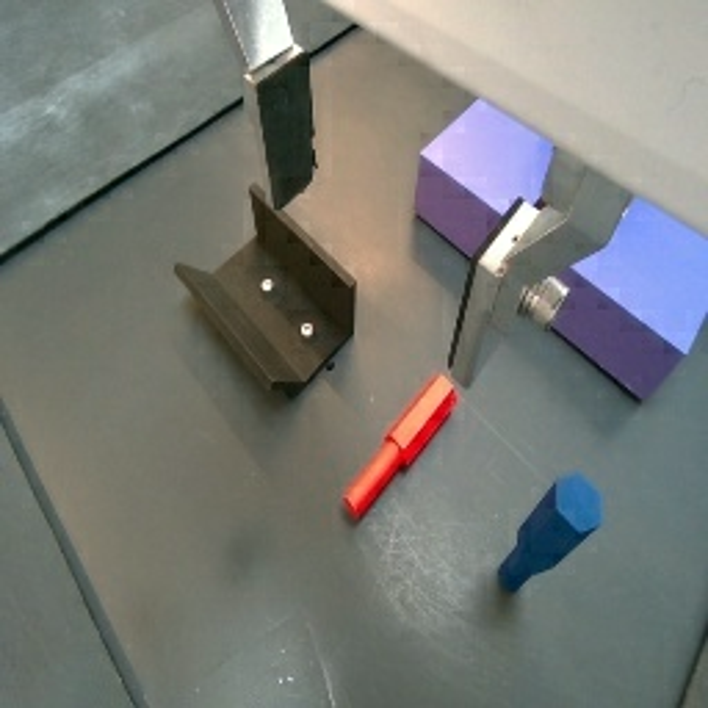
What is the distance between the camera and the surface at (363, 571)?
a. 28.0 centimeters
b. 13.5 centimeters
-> a
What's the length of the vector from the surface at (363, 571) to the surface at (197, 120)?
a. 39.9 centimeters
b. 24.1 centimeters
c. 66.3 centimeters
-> a
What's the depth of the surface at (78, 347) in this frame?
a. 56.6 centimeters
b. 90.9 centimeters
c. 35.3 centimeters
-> c
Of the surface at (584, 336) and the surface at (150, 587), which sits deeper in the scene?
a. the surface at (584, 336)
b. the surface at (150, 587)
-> a
